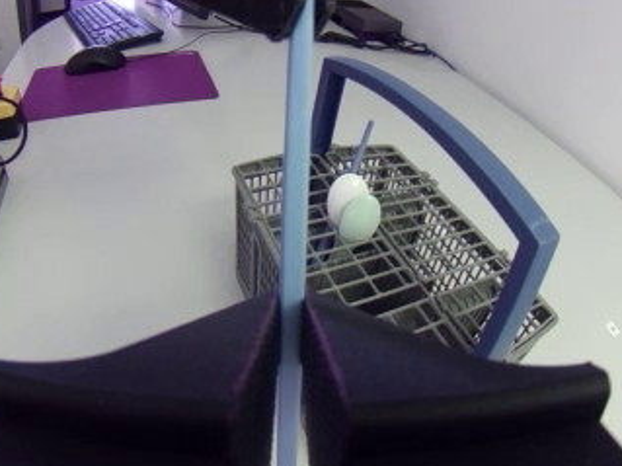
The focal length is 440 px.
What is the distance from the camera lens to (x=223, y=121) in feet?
2.075

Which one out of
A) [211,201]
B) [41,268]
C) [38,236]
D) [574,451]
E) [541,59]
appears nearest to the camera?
[574,451]

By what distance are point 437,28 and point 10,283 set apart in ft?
3.303

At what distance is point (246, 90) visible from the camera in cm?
72.5

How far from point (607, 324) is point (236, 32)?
97.5 centimetres

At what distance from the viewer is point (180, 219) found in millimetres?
463

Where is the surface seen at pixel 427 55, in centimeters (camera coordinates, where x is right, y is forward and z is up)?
(29.2, 100.2, 43.0)

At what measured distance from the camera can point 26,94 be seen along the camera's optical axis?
64.8cm

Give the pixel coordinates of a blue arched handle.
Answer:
[490,190]

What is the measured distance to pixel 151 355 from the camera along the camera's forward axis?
0.056 metres

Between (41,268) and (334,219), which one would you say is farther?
(41,268)

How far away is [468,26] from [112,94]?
750 mm

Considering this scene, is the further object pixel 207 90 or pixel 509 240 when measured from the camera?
pixel 207 90

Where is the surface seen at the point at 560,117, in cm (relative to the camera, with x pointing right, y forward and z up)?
(46.1, 70.2, 19.9)

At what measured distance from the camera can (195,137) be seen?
0.592 metres

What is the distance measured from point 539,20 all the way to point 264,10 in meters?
0.818

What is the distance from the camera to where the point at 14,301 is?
0.345 meters

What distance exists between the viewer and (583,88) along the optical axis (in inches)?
24.92
